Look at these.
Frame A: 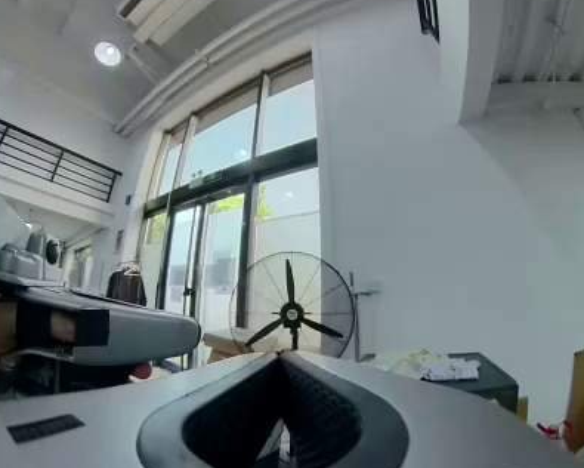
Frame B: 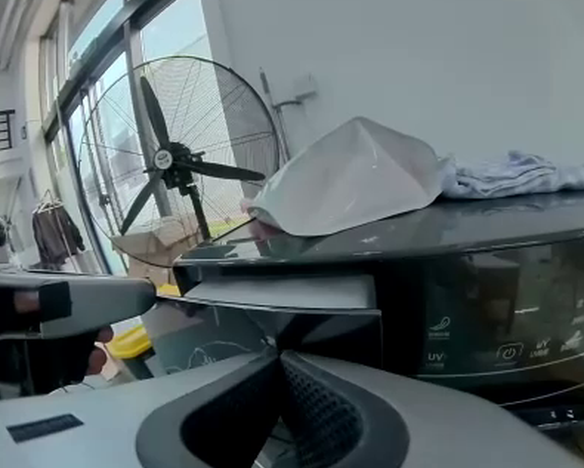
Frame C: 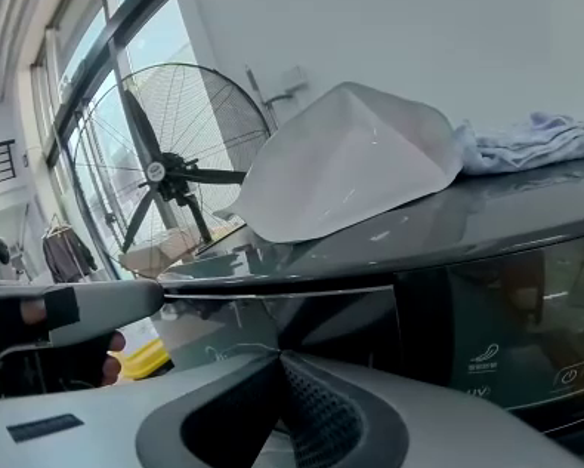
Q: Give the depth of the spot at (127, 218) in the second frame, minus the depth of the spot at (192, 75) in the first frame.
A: -2.34 m.
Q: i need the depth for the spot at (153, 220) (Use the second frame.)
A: 1.62 m.
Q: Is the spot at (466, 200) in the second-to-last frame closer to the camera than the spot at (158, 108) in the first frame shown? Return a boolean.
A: True
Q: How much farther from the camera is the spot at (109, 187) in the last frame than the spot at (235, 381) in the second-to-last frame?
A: 1.67 m.
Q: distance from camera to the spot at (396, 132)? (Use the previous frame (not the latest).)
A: 0.19 m.
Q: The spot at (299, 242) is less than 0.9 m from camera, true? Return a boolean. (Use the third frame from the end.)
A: False
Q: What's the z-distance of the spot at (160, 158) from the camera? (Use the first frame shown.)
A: 3.87 m.
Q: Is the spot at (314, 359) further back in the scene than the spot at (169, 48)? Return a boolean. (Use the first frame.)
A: False
